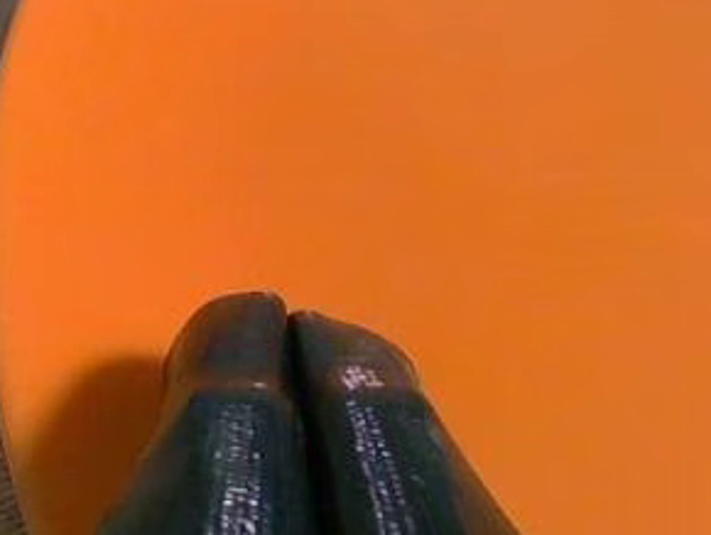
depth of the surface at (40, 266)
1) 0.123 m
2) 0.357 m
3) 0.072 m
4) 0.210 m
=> 1)
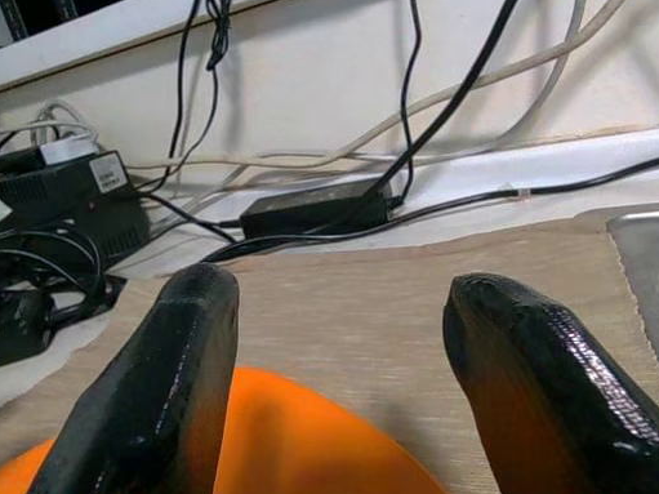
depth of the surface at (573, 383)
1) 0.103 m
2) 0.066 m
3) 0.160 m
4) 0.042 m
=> 2)
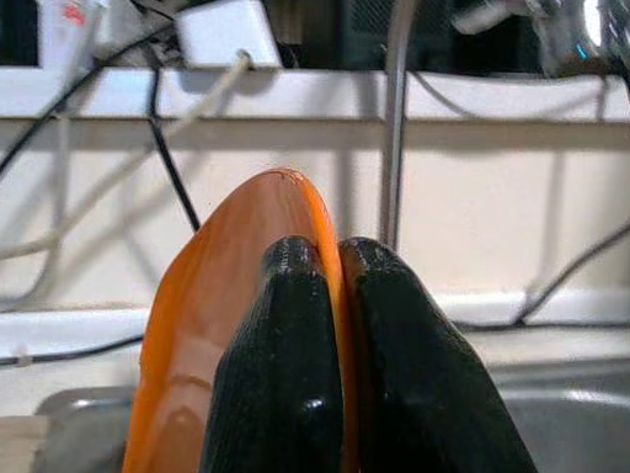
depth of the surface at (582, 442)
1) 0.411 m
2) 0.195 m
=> 1)
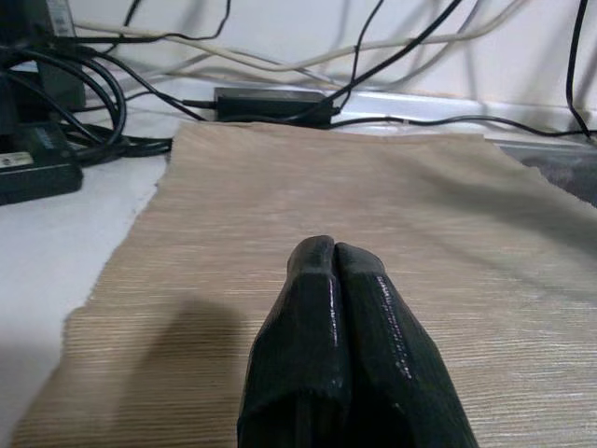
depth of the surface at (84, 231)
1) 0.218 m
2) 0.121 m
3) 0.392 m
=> 1)
